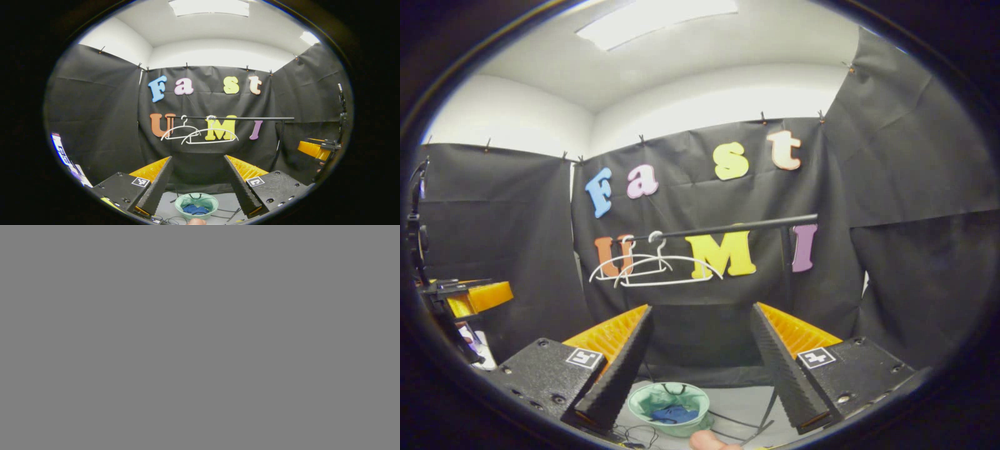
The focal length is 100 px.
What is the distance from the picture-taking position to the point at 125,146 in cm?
74.4

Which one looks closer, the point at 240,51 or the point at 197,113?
the point at 197,113

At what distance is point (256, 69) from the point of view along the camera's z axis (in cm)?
103.5

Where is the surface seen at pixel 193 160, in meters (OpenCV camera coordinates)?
(-0.068, 0.529, 0.924)

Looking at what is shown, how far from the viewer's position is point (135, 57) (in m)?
1.453

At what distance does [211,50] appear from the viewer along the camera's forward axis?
5.307ft

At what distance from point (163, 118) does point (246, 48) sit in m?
2.128

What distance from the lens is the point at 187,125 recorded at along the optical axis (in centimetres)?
99.0

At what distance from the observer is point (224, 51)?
1.556 metres

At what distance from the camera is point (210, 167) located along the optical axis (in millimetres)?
904

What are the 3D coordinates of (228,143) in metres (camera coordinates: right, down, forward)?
(0.287, 0.336, 0.928)

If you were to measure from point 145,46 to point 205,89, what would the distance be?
2.190 meters

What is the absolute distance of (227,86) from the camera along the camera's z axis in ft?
3.247

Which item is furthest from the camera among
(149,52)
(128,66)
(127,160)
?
(149,52)

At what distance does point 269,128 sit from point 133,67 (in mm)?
1816

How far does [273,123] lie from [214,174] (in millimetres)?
896

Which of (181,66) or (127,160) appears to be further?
(181,66)

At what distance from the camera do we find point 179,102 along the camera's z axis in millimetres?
1026

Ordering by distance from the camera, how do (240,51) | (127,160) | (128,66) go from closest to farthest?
(127,160)
(128,66)
(240,51)

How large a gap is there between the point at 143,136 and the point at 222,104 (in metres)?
0.968

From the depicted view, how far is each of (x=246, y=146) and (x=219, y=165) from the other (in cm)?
35.8

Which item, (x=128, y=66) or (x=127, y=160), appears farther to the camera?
(x=128, y=66)

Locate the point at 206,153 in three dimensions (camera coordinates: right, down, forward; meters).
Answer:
(0.065, 0.437, 0.926)
